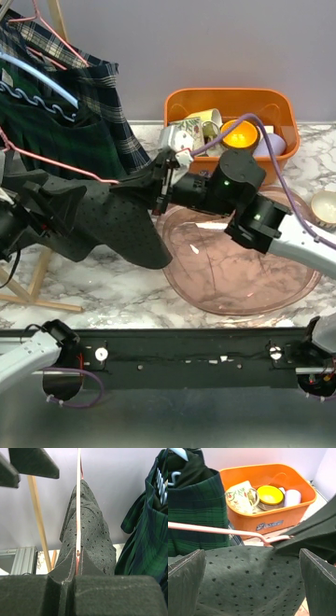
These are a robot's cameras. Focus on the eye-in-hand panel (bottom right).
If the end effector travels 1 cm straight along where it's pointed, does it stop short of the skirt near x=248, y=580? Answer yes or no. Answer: Yes
